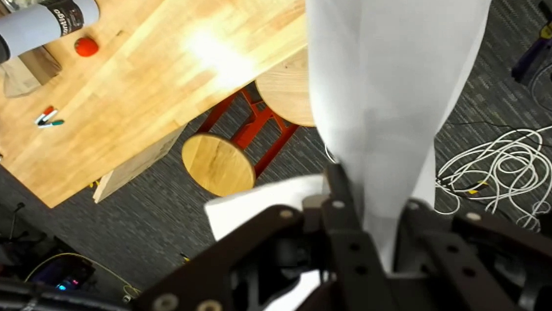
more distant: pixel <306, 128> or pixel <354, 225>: pixel <306, 128>
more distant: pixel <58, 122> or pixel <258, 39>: pixel <58, 122>
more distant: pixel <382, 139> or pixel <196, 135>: pixel <196, 135>
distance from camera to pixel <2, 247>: 428.3 cm
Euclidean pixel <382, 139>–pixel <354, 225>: 5.4 cm
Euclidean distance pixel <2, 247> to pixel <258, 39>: 489.2 cm
